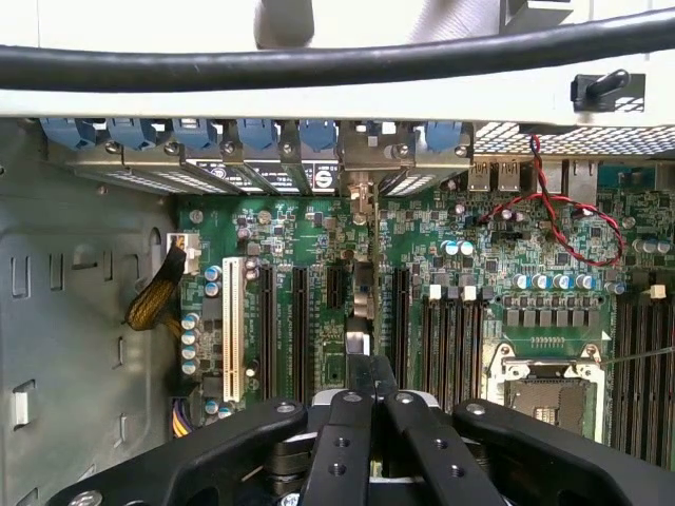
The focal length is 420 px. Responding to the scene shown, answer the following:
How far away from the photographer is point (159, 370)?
0.246m

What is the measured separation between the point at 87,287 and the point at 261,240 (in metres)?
0.106

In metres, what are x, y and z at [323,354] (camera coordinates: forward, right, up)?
(0.261, -0.008, -0.061)

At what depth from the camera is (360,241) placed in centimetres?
25.9

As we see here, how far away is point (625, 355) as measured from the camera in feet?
0.789

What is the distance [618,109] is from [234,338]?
0.697 ft

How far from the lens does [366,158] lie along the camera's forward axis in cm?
14.6

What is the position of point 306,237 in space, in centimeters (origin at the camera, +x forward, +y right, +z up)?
(25.9, -1.9, 1.3)

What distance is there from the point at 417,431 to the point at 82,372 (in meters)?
0.146

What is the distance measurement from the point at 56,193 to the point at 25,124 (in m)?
0.026

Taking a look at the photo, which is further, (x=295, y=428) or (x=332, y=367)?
(x=332, y=367)

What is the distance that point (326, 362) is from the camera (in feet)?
0.858

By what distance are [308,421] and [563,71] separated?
0.365 feet

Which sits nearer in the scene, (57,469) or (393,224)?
(57,469)

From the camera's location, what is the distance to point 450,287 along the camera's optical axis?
24.4 cm

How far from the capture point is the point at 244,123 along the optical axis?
131 millimetres

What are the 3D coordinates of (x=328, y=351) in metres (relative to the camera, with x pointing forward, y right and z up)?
(0.261, -0.005, -0.059)

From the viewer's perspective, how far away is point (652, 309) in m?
0.256

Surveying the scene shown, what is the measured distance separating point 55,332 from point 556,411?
0.280m

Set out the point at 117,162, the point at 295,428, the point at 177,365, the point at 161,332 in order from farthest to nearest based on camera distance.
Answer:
the point at 177,365, the point at 161,332, the point at 117,162, the point at 295,428

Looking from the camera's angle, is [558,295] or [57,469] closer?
[57,469]

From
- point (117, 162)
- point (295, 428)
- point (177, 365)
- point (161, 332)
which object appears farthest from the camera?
point (177, 365)

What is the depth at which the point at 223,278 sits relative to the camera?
254 millimetres
